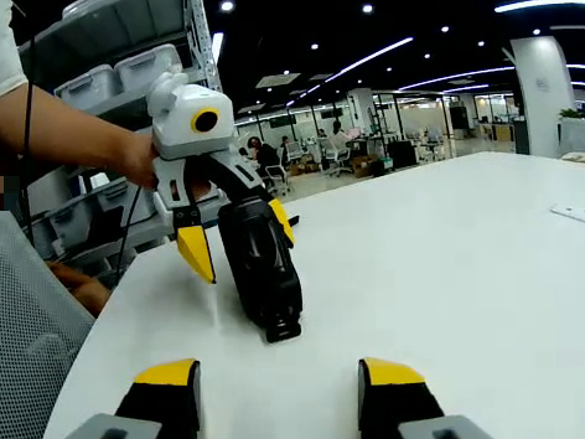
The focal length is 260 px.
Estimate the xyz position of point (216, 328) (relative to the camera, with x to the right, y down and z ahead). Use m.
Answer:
(-0.060, 0.086, 0.189)

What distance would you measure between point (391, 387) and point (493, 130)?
254.85 inches

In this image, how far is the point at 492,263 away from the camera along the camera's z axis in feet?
0.578

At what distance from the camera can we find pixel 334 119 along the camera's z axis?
5.405 meters

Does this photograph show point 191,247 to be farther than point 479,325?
Yes

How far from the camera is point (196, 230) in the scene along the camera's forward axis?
0.211m

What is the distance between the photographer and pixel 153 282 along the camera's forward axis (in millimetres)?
307

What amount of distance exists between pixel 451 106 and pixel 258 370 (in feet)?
22.417

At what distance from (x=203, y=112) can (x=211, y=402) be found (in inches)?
8.98

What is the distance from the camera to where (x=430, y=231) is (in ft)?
0.881

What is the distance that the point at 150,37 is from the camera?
3.723 feet

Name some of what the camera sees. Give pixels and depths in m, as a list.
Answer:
- tape measure (260,259): 0.174 m

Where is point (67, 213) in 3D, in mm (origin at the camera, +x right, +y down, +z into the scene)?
(-1137, -54, 968)

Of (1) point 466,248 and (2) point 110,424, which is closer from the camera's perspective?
(2) point 110,424

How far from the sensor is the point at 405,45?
12.755 ft

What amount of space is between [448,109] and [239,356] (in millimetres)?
6579

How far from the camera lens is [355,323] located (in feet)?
0.534

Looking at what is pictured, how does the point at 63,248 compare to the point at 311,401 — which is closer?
the point at 311,401
